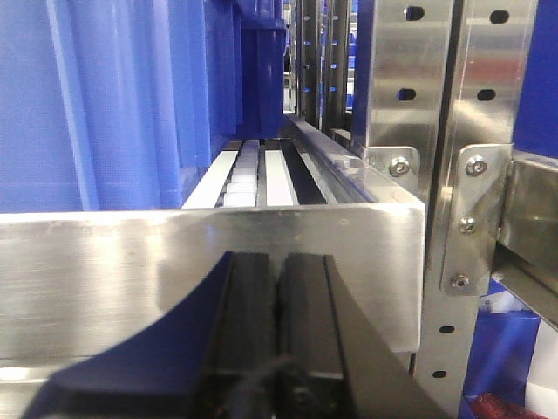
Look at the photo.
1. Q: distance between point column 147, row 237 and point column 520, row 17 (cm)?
Around 25.8 cm
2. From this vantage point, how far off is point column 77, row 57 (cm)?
Around 16.4 cm
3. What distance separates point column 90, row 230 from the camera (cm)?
Around 17.2 cm
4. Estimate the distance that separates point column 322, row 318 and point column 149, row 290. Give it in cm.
Around 11.3 cm
